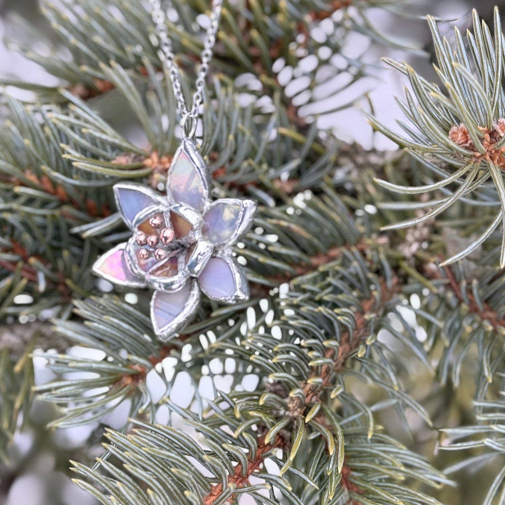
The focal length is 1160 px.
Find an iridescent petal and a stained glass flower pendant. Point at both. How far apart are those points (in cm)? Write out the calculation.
Iridescent petal: at (188, 177), depth ≈ 25.3 cm
Stained glass flower pendant: at (178, 243), depth ≈ 24.8 cm
Gap in the image plane ≈ 1.5 cm
Depth gap = 25.3 − 24.8 = 0.5 cm
Distance = √(gap in the image plane² + depth gap²) = √(1.5² + 0.5²) = 1.6 cm
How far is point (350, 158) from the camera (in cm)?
28.0
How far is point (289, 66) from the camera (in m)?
0.284
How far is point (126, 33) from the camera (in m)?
0.280
